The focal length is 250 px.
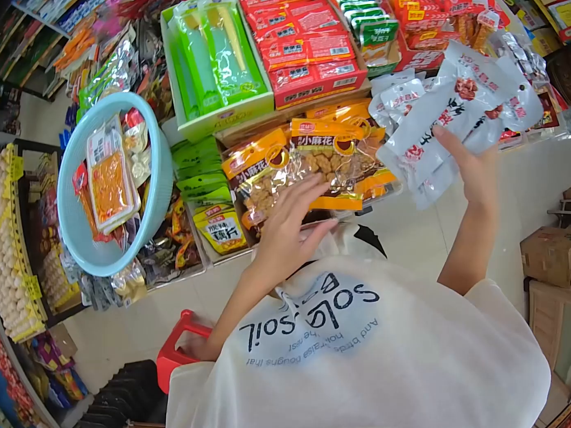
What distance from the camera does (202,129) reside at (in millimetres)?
362

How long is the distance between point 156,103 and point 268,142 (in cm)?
28.0

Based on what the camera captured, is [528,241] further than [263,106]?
Yes

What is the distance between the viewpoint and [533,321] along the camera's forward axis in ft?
4.07

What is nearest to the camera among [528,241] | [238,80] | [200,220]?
[238,80]

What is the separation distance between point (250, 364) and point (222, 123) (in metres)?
0.33

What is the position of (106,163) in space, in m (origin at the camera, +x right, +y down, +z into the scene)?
(-0.334, -0.100, 0.376)

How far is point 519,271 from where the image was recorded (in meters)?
1.39

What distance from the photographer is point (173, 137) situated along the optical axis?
1.418 ft

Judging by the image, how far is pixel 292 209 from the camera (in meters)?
0.33

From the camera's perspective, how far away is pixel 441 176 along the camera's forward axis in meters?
0.29

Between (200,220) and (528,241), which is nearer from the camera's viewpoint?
(200,220)

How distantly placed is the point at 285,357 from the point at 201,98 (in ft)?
1.26

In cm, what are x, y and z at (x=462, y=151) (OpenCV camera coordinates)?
(20.2, -7.8, 23.5)

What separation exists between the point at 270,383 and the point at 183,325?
1.50 meters

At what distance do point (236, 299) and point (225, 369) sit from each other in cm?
13.4

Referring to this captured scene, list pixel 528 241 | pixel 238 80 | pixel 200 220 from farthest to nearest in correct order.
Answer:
pixel 528 241 → pixel 200 220 → pixel 238 80

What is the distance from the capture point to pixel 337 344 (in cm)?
20.3

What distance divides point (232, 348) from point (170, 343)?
1.39 meters

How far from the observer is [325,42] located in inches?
13.16

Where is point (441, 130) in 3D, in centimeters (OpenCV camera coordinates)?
(18.4, -10.8, 25.3)

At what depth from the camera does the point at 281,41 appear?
33.4cm
